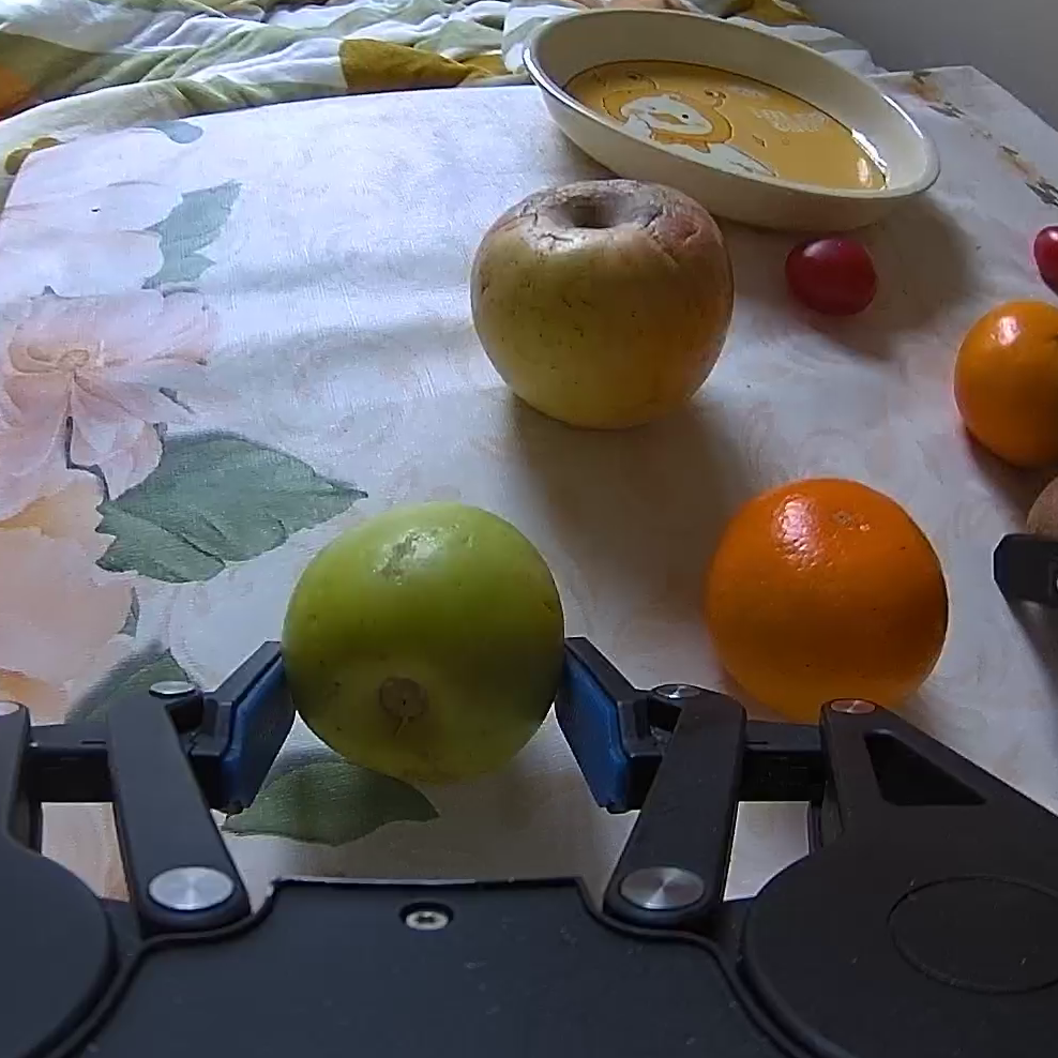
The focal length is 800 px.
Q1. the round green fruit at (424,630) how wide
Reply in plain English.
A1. Side to side, the width of the round green fruit at (424,630) is about 4.6cm.

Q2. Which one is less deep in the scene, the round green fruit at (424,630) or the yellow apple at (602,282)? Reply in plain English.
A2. Of the round green fruit at (424,630) and the yellow apple at (602,282), the shallower in depth is the round green fruit.

